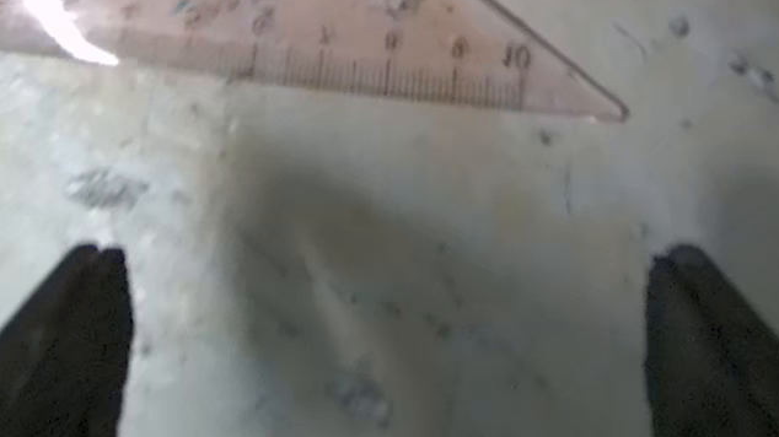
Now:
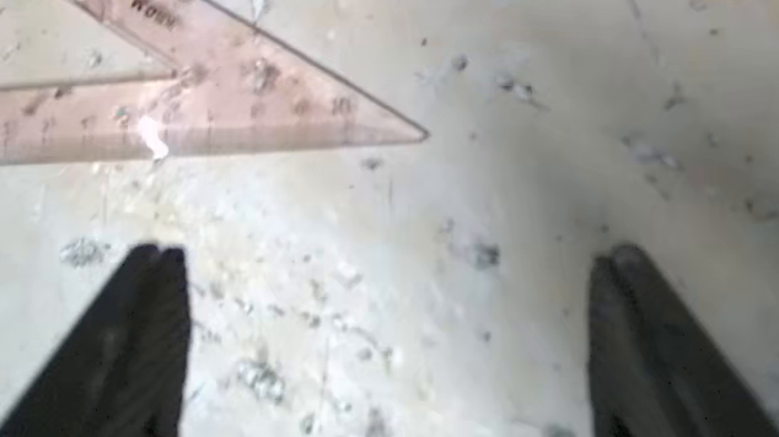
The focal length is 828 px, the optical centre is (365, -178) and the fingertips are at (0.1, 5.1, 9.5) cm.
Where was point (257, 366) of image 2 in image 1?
[355, 378]
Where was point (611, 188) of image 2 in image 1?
out of view
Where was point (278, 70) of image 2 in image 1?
out of view
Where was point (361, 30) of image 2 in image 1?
out of view
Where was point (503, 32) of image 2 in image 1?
out of view
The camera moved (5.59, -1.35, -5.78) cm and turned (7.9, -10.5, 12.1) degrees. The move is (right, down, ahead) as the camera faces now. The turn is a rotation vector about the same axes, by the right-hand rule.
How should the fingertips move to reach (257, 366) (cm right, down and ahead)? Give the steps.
Match in image 1: (355, 378)
Lens distortion: small
With the camera's turn undone = (355, 378) rotated by (-7.9, 10.5, -12.1) degrees = (663, 553)
Shift in x = 663 - 257 = 406 px
Pixels from centre = 663 - 365 = 298 px
Depth = (focal length * move right - pixels from centre * move ahead) / shift = (828 * 5.59 - 298 * (-5.78)) / 406 = (4628.52 - (-1722.44)) / 406 = 6350.96 / 406 = 15.6 cm
Right of the camera ~ -2.1 cm
Down from the camera ~ 9.6 cm
Offset = (right, down, depth) - fingertips = (-2.1, 9.6, 15.6) - (0.1, 5.1, 9.5) = (-2.2, 4.5, 6.1) cm
Between the fingers? no
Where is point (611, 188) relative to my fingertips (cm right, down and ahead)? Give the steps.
Match in image 1: out of view, so can't triangulate
Depth by eye ~ 15.4 cm
Right of the camera ~ 4.6 cm
Down from the camera ~ 6.4 cm
Offset = (right, down, depth) - fingertips = (4.6, 6.4, 15.4) - (0.1, 5.1, 9.5) = (4.5, 1.3, 5.9) cm
Between the fingers? no
